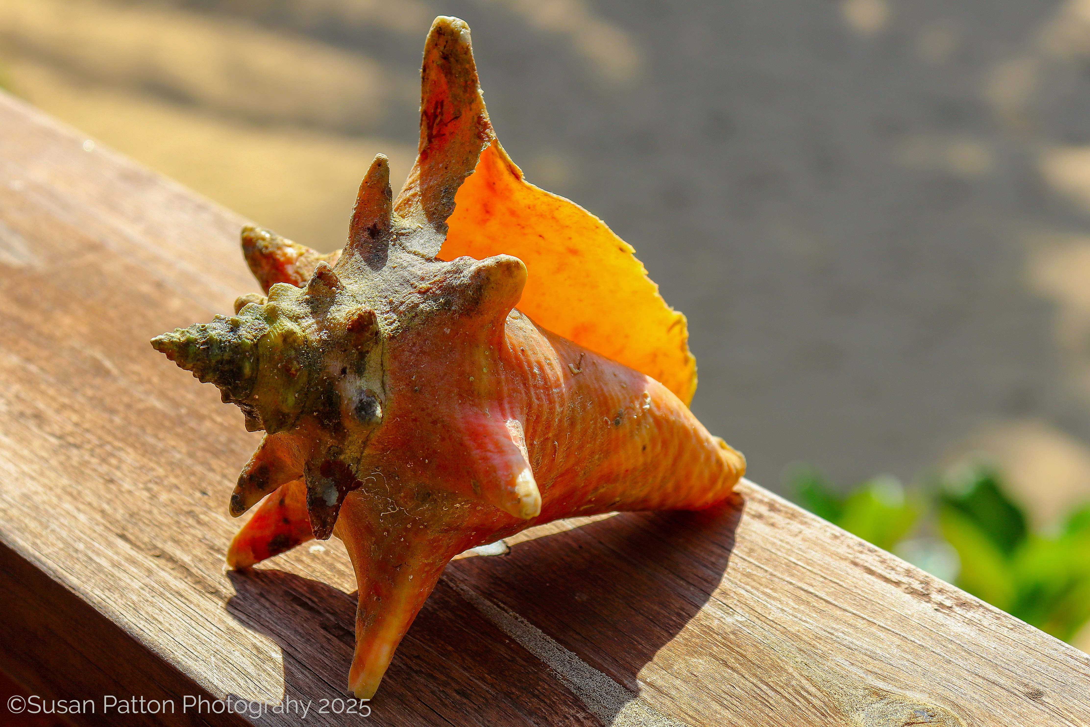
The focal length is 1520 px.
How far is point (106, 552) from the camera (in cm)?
53.9
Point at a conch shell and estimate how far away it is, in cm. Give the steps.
Position in the image: (451, 372)
Endpoints: (228, 552), (620, 241)
Span in the image = sqrt((620 - 228)^2 + (552 - 241)^2) = 500 px
Actual span ≈ 16.0 cm
Distance = focal length * actual span / span in the image = 1520 * 16.0 / 500 = 48.6 cm
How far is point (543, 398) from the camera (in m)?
0.491
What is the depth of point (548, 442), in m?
0.493
